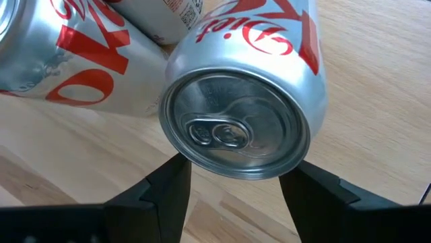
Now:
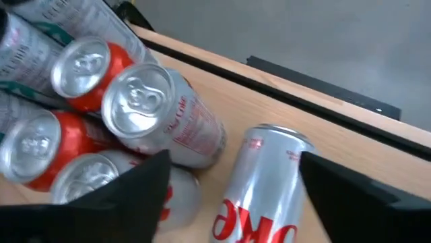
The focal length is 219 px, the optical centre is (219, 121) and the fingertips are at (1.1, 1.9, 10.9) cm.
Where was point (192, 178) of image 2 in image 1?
[161, 52]
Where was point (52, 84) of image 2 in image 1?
out of view
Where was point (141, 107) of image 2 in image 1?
out of view
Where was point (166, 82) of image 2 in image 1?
out of view
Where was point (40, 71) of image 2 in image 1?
out of view
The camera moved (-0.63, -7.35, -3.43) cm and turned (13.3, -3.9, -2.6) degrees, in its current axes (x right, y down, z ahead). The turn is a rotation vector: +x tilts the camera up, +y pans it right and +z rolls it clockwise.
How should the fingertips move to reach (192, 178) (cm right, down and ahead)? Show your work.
In image 1: (161, 52)
Lens distortion: small
Without the rotation = (161, 52) rotated by (-13.3, 3.9, 2.6) degrees = (181, 104)
Parallax in y = 104 − 178 = -74 px
Pixels from centre = 104 − 121 = -17 px
Depth = (focal length × move down − pixels from centre × move ahead) / parallax = (219 × (-7.35) − (-17) × (-3.43)) / (-74) = (-1609.65 − 58.31) / (-74) = -1667.96 / (-74) = 22.5 cm
Right of the camera = (x − centre x) × depth / focal length = (192 − 219) × 22.5 / 219 = -2.8 cm
Down from the camera = (y − centre y) × depth / focal length = (178 − 121) × 22.5 / 219 = 5.9 cm
From the fingertips = (right, down, depth) − fingertips = (-2.8, 5.9, 22.5) − (1.1, 1.9, 10.9) = (-3.9, 4.0, 11.6) cm
Between the fingers? no
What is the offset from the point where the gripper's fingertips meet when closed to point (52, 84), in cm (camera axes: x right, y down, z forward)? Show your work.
In image 1: out of view, so can't triangulate
Depth ≈ 17.2 cm
Right of the camera ≈ -13.3 cm
Down from the camera ≈ -2.9 cm
From the fingertips = (right, down, depth) − fingertips = (-13.3, -2.9, 17.2) − (1.1, 1.9, 10.9) = (-14.4, -4.8, 6.3) cm
Between the fingers? no
